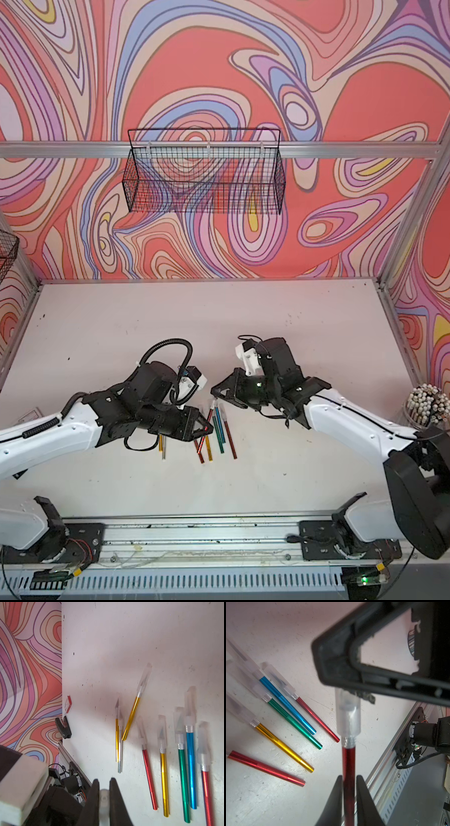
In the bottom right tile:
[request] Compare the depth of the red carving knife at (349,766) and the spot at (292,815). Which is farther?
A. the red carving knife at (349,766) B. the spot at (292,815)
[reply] B
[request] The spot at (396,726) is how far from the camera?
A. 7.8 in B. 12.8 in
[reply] B
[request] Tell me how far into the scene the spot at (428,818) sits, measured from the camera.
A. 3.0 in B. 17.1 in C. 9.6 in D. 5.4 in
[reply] B
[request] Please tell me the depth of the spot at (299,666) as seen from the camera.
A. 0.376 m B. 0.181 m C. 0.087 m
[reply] B
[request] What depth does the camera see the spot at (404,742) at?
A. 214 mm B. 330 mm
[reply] B
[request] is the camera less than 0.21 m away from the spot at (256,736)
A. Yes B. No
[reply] A
